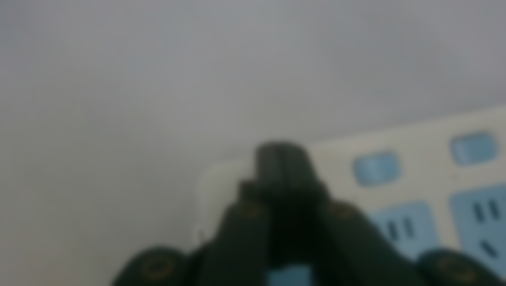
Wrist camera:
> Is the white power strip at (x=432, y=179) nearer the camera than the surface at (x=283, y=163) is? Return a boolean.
False
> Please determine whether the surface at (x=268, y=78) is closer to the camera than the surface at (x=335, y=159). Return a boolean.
False
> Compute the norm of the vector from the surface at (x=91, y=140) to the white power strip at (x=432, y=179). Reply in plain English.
The segment joining the surface at (x=91, y=140) and the white power strip at (x=432, y=179) has a length of 16.1 centimeters.
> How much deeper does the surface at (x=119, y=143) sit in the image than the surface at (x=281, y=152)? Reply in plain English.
Behind the surface at (x=281, y=152), at a greater camera distance, sits the surface at (x=119, y=143), by 5.0 centimeters.
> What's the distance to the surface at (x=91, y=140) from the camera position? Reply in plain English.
The surface at (x=91, y=140) lies at roughly 14.5 centimeters from the camera.
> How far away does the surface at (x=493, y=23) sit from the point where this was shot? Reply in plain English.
The surface at (x=493, y=23) is at a depth of 15.7 centimeters.
